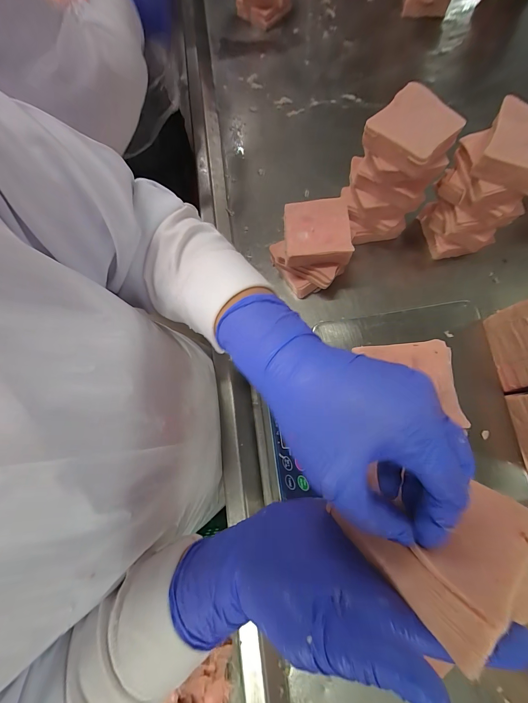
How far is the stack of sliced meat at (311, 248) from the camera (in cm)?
42.0
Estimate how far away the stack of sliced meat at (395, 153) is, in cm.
41.2
